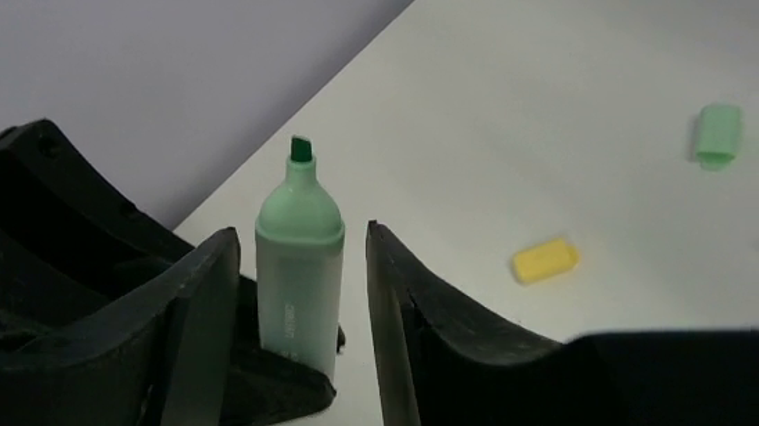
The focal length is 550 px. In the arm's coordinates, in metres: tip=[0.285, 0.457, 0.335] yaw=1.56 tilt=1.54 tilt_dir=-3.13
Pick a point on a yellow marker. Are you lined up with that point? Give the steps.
Yellow marker: pixel (557, 256)
Going straight down, the gripper lands at: (302, 237)
Offset right in the image ≈ 0.035 m
Offset up in the image ≈ 0.111 m (measured parallel to the ground, though from here the point appears below the landing spot)
Image right, in the arm's axes = (cos(yaw), sin(yaw)) = (cos(1.56), sin(1.56)) = (0.011, 1.000)
Image up, in the arm's axes = (-sin(yaw), cos(yaw)) = (-1.000, 0.011)
Move = offset right * image right + offset up * image up = 0.035 * (0.011, 1.000) + 0.111 * (-1.000, 0.011) = (-0.111, 0.036) m
New position = tip + move = (0.285, 0.457) + (-0.111, 0.036) = (0.174, 0.493) m
Length of the move = sqrt((-0.111)^2 + 0.036^2) = 0.117 m
Lined up (within 0.02 m)? 0.117 >= 0.02, so no
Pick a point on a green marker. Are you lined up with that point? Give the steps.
Green marker: pixel (301, 231)
Going straight down, the gripper lands at: (302, 237)
Offset right in the image ≈ 0.004 m
Offset up in the image ≈ -0.003 m
Image right, in the arm's axes = (cos(yaw), sin(yaw)) = (cos(1.56), sin(1.56)) = (0.011, 1.000)
Image up, in the arm's axes = (-sin(yaw), cos(yaw)) = (-1.000, 0.011)
Move = offset right * image right + offset up * image up = 0.004 * (0.011, 1.000) + (-0.003) * (-1.000, 0.011) = (0.003, 0.004) m
New position = tip + move = (0.285, 0.457) + (0.003, 0.004) = (0.288, 0.461) m
Length of the move = sqrt(0.003^2 + 0.004^2) = 0.005 m
Lined up (within 0.02 m)? 0.005 < 0.02, so yes
